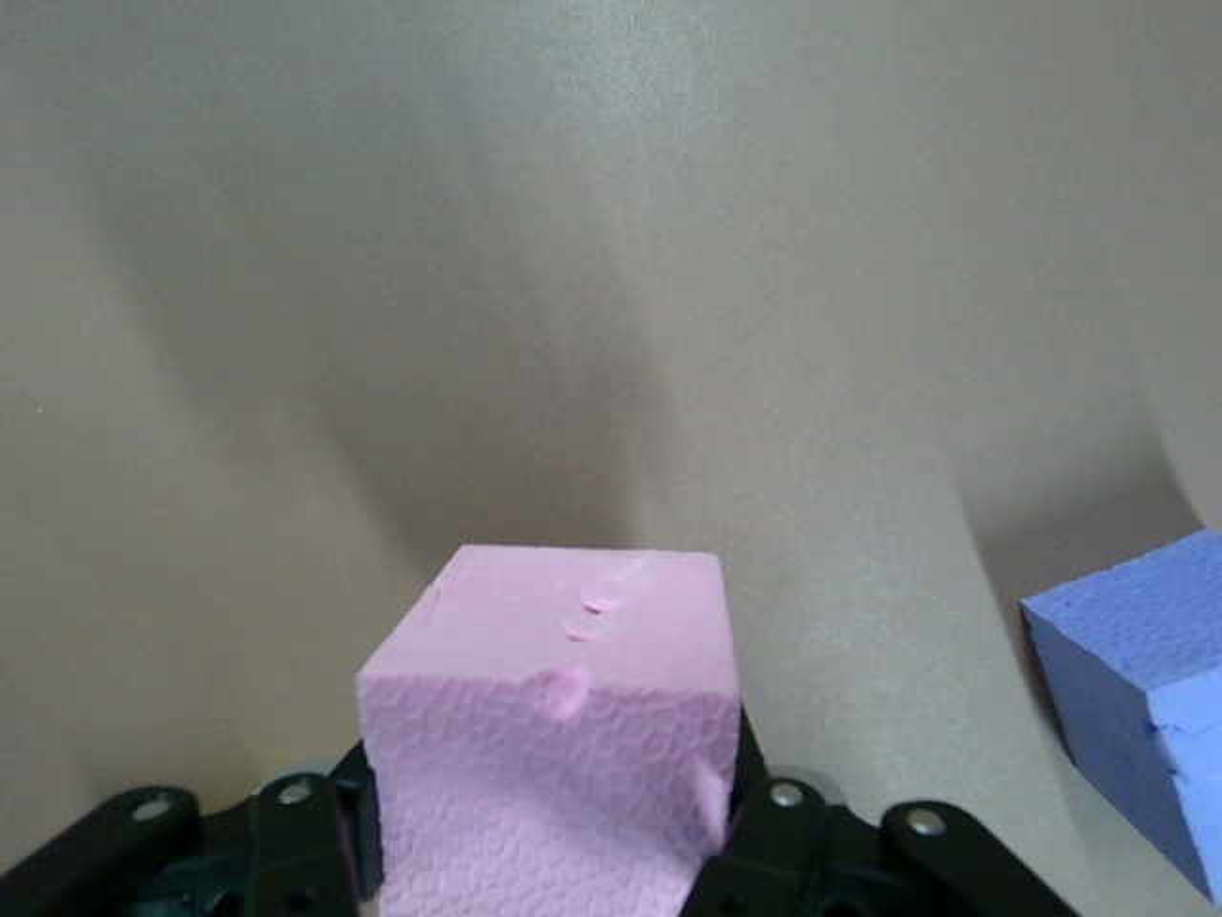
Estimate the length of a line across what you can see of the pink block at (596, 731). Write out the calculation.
Actual size ≈ 5.9 cm
Opposite edges: (363, 731), (736, 731)
Apparent size = 736 − 363 = 373 px
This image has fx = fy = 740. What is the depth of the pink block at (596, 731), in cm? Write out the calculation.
Depth = focal length × actual size / apparent size = 740 × 5.9 / 373 = 11.7 cm
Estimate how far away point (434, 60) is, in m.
0.21
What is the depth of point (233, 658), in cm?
24.6
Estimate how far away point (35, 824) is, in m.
0.26
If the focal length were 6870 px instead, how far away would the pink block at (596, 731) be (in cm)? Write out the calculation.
Depth = focal length × actual size / apparent size = 6870 × 5.9 / 373 = 108.7 cm
